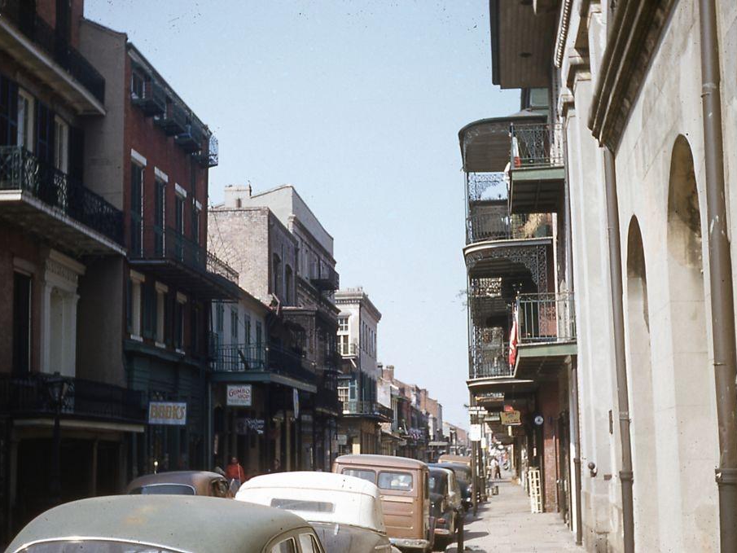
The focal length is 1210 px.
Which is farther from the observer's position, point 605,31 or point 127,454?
point 127,454

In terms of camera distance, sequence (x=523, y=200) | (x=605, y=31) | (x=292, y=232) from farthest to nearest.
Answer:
(x=292, y=232) > (x=523, y=200) > (x=605, y=31)

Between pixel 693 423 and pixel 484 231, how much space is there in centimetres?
2186

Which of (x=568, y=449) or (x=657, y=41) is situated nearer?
(x=657, y=41)

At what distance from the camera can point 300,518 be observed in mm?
8227

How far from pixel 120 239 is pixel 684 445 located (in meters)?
21.9

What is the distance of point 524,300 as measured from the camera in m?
25.3

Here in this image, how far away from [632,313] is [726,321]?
5617 mm

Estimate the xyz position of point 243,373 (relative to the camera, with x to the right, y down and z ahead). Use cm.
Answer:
(-391, 304, 3816)

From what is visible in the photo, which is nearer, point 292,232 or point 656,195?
point 656,195

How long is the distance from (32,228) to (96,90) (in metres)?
5.59

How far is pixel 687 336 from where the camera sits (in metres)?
10.5

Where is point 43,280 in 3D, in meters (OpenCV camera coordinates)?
(-7.11, 0.09, 26.71)

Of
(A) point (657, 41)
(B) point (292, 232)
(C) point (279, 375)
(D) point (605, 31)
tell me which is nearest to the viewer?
(A) point (657, 41)

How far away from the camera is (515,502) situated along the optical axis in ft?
150

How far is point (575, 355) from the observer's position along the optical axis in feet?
78.4

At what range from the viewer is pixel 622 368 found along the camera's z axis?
14.3 meters

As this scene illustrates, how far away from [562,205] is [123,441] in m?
12.3

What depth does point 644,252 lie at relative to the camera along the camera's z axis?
1221cm

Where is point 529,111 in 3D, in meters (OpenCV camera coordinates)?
(4.20, -4.28, 31.55)

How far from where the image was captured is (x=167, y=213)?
34.7m

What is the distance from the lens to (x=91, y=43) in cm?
3075

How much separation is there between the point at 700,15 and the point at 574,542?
16779 mm
